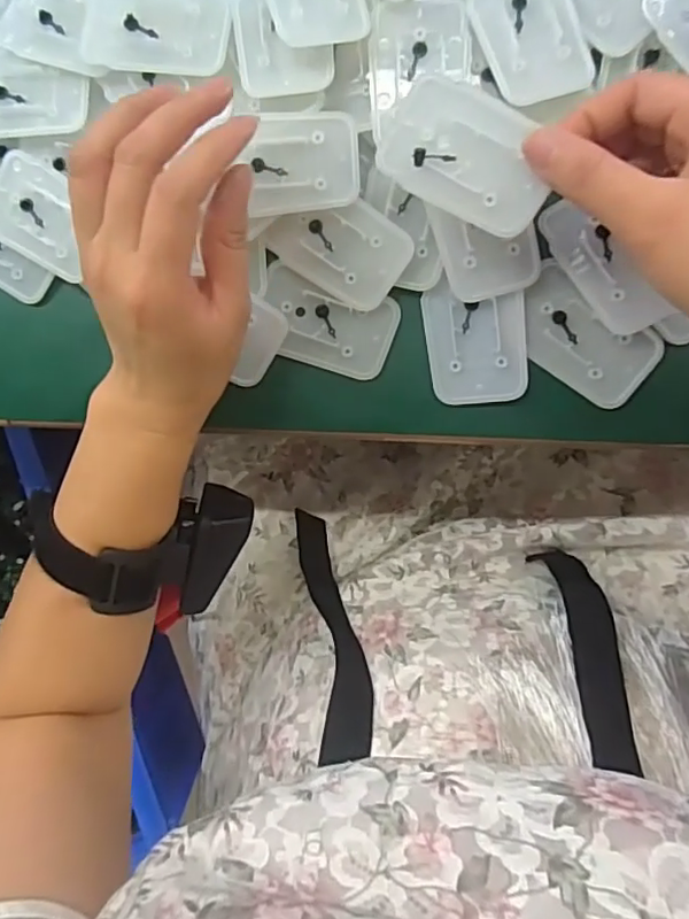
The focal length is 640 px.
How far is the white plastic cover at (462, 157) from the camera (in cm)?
26.0
